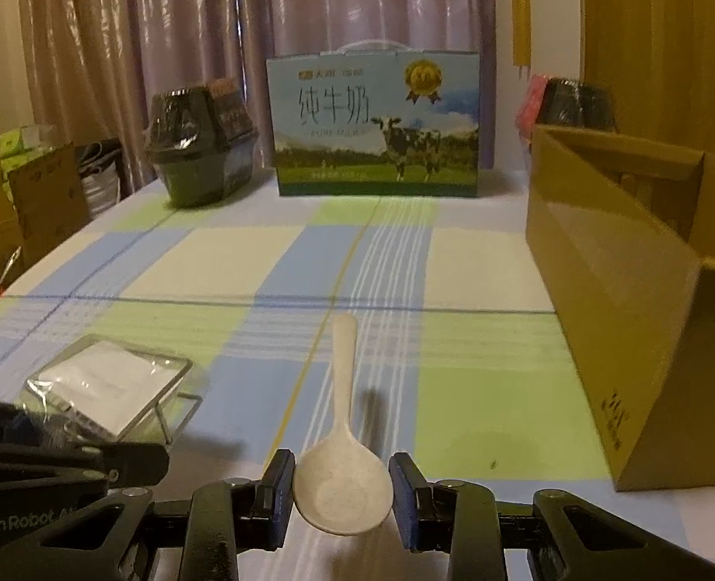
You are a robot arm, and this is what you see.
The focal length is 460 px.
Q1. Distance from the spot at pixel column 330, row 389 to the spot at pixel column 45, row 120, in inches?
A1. Looks like 78.4 in.

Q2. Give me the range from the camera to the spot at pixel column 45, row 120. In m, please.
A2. Depth: 1.560 m.

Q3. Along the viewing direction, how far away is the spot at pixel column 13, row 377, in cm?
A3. It's roughly 30.6 cm from the lens.

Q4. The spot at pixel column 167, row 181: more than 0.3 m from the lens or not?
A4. yep

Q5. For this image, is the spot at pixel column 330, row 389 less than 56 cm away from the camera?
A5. yep

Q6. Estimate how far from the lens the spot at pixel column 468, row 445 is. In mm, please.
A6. That's 240 mm.

